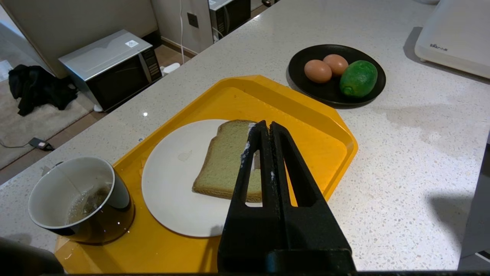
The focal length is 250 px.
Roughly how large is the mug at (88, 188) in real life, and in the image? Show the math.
Physical size ≈ 9.5 cm
Edge pixels: (69, 238), (100, 159)
Size in pixels = √((100 - 69)² + (238 - 159)²) = 85 px
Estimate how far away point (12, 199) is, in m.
0.368
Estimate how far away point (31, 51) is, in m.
1.553
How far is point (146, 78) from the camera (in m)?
1.763
